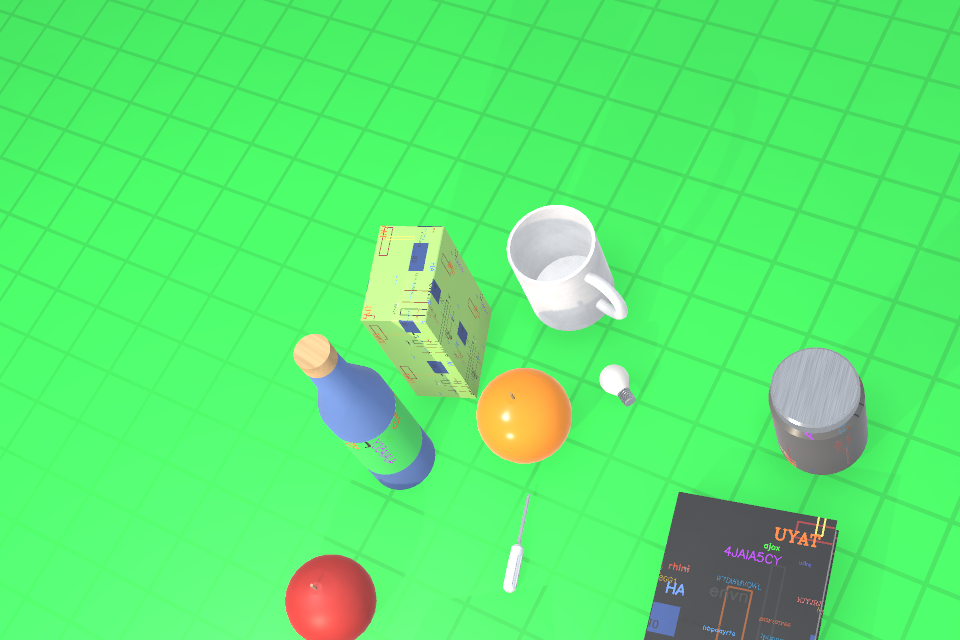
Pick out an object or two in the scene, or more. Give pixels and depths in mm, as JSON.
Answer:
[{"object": "box", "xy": [427, 311], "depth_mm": 1201}, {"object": "bulb", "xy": [617, 383], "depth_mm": 1280}]

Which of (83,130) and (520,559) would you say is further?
(83,130)

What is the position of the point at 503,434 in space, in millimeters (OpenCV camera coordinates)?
(20, 97, 1239)

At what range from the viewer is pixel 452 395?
1.34 metres

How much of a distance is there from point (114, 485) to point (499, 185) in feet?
1.53

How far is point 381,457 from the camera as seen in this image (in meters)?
1.25

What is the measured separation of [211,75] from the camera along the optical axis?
1592 mm

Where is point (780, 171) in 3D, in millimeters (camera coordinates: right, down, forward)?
(277, -137, 1356)

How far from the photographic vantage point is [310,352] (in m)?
1.13

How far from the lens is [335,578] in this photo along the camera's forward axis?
3.997ft

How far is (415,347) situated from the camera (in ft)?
4.10

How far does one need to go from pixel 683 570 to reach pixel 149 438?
0.54 m

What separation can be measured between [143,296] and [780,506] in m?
0.67

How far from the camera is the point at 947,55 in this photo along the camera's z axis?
1.36 m

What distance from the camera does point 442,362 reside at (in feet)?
4.16

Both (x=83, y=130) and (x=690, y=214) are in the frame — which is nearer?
(x=690, y=214)

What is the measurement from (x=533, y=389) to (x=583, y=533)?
0.13 metres

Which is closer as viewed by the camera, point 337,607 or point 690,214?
point 337,607
